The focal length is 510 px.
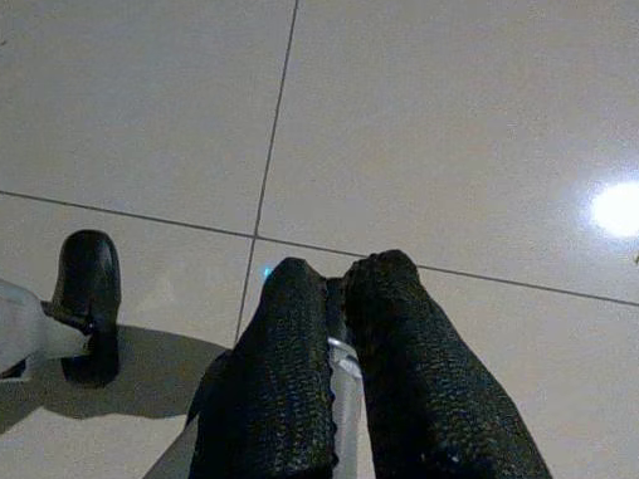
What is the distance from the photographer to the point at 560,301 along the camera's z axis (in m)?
0.626

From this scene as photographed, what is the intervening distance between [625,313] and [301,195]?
41.9 cm

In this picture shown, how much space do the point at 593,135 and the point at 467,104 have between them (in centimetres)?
15.9

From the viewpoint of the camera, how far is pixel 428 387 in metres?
0.064

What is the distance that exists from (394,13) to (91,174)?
425mm

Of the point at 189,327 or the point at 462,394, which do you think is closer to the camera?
the point at 462,394

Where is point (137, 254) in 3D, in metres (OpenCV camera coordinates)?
(-0.224, 0.019, 0.620)

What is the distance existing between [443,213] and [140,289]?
0.381m

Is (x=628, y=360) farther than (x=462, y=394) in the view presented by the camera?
Yes

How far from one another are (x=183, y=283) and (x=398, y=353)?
57.7 cm

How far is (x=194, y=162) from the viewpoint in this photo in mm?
624

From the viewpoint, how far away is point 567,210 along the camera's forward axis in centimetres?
62.7

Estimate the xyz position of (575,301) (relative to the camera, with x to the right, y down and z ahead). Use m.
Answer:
(0.310, 0.075, 0.626)

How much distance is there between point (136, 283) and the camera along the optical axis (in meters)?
0.619

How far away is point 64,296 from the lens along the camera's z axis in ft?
1.926

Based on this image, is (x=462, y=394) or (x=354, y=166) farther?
(x=354, y=166)

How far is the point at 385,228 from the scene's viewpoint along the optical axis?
62.0 cm

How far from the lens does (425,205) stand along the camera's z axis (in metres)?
0.622

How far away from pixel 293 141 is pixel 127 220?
22.7 cm

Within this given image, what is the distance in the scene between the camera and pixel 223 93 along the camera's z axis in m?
0.627

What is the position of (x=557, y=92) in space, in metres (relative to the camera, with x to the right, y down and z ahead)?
(0.291, -0.180, 0.628)
